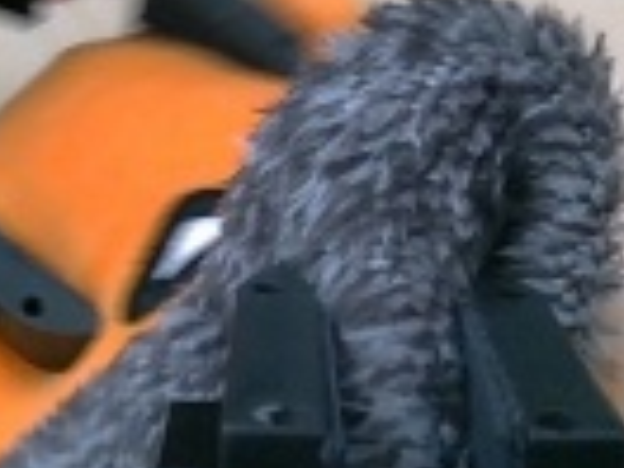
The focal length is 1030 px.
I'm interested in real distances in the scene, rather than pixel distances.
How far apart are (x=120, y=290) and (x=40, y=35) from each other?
0.760ft

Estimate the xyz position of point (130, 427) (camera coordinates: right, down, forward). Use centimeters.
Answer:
(-1.7, 1.8, 9.6)

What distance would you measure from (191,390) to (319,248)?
0.059 ft

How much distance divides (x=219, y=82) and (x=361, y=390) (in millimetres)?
104

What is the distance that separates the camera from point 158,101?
0.186 m

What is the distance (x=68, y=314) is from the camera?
15.9cm

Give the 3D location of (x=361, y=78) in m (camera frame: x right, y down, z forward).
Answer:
(0.005, -0.018, 0.117)

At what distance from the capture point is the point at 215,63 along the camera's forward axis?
0.185 metres

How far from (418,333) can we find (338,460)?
0.73 inches

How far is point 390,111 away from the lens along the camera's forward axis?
11.0 cm

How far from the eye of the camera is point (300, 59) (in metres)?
0.177

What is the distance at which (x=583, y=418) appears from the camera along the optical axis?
2.92 inches

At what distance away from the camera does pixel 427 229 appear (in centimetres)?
9.8

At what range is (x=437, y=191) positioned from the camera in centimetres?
10.3

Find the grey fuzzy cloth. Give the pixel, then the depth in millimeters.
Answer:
[432,200], 101 millimeters
